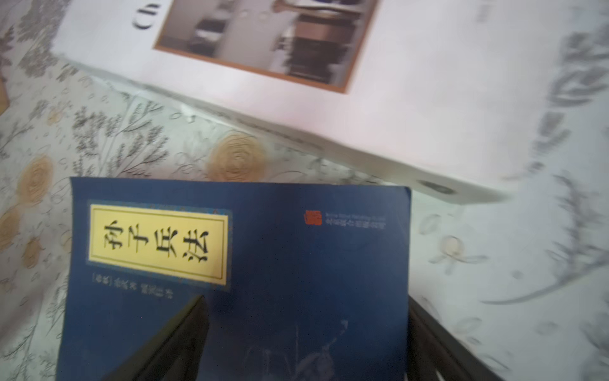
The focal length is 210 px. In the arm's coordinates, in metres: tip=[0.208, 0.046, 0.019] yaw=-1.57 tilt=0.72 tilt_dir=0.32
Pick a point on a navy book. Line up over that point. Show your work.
Navy book: pixel (292, 256)
Spot straight below the gripper: (298, 308)
Gap right in the picture ≈ 0.000 m
Gap up in the picture ≈ 0.022 m
Picture right, in the arm's axes = (cos(yaw), sin(yaw)) = (cos(-1.57), sin(-1.57)) = (0.001, -1.000)
Picture up, in the arm's axes = (-sin(yaw), cos(yaw)) = (1.000, 0.001)
Move = gap right × picture right + gap up × picture up = 0.000 × (0.001, -1.000) + 0.022 × (1.000, 0.001) = (0.022, 0.000) m
Goal = tip + move = (0.208, 0.046) + (0.022, 0.000) = (0.230, 0.046) m
Distance to move = √(0.022² + 0.000²) = 0.022 m
Lined up already (within 0.02 m)? 0.022 ≥ 0.02, so no
